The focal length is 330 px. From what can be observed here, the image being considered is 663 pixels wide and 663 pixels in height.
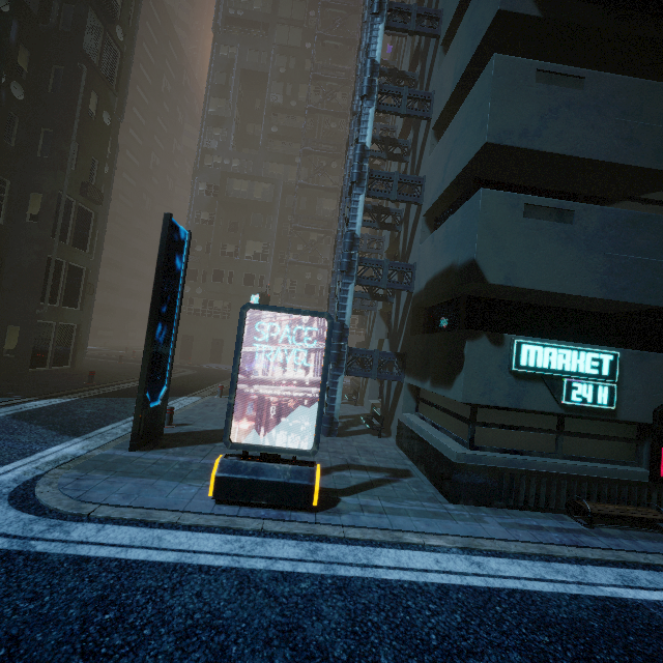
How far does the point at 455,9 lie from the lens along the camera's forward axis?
10195 millimetres

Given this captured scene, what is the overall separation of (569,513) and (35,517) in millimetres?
9166

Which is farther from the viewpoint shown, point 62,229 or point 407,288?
point 62,229

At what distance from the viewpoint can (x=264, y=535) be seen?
490 cm

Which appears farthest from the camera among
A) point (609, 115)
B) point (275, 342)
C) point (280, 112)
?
point (280, 112)

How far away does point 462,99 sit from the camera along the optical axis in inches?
385

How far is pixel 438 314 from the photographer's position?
32.4ft

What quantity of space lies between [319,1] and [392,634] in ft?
161

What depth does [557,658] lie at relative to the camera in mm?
3328

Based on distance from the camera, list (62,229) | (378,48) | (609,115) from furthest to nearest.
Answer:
(62,229), (378,48), (609,115)

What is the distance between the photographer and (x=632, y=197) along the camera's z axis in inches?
337

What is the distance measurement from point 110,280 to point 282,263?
2656cm

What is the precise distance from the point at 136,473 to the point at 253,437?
354 cm

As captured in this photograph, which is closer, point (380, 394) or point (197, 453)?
point (197, 453)

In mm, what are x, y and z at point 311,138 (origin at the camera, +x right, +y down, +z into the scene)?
(-2062, -19725, 33844)

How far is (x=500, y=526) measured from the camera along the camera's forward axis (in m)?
5.87

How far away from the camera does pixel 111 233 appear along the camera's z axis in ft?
143

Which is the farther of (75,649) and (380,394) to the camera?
(380,394)

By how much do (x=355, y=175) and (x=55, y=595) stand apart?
37.6ft

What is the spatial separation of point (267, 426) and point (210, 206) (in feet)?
98.0

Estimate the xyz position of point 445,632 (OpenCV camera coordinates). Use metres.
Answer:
(1.20, 3.16, 3.49)

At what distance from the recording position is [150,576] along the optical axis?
12.4 ft

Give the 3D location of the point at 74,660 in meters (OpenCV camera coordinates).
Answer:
(-2.14, 2.73, 2.75)
